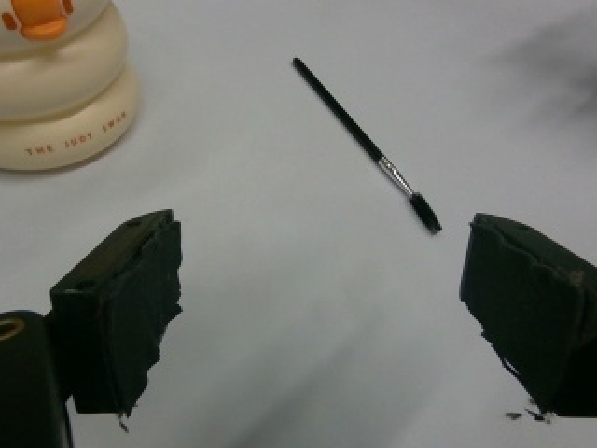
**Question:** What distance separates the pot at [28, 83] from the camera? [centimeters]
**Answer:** Around 16.9 cm.

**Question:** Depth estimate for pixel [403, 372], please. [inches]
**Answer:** Around 6.8 in.

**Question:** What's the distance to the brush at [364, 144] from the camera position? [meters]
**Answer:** 0.253 m.

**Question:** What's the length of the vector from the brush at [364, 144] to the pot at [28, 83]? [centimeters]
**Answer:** I get 17.8 cm.

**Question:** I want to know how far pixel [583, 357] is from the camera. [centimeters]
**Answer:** Pixel [583, 357] sits about 6.9 cm away.

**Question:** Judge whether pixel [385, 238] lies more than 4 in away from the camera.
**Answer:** Yep

